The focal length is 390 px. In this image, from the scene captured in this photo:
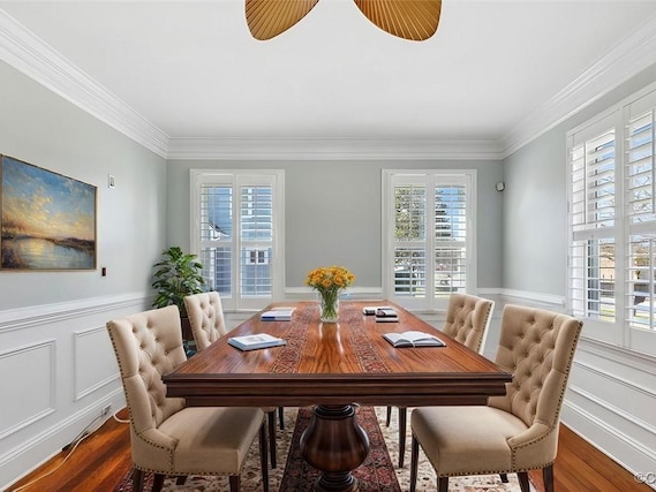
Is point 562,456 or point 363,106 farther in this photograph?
point 363,106

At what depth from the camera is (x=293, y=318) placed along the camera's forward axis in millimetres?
2650

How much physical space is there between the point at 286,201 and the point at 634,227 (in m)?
3.17

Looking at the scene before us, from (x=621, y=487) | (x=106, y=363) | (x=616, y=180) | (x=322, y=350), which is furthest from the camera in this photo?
(x=106, y=363)

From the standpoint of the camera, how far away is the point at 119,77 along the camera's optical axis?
9.60ft

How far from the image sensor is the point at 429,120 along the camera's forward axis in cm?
376

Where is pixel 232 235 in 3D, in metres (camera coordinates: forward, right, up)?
(4.43, -1.09, 0.12)

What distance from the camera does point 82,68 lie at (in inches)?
110

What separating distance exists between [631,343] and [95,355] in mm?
3777

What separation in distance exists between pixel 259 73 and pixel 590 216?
8.64ft

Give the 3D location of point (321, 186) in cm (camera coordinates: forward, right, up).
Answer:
(441, -8, 68)

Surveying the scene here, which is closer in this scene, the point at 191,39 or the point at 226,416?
the point at 226,416

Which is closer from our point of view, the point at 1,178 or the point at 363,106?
the point at 1,178

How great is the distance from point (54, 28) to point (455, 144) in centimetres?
366

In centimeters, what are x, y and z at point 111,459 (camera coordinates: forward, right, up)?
(251, -138, -136)

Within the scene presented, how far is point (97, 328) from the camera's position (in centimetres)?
312

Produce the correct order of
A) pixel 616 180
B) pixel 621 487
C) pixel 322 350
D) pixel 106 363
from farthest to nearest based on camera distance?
pixel 106 363
pixel 616 180
pixel 621 487
pixel 322 350

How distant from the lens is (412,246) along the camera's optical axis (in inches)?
172

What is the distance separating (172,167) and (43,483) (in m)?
3.15

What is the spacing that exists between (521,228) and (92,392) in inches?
162

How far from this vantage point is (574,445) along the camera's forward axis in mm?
2607

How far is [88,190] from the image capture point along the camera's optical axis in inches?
119

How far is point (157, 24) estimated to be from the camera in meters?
2.24
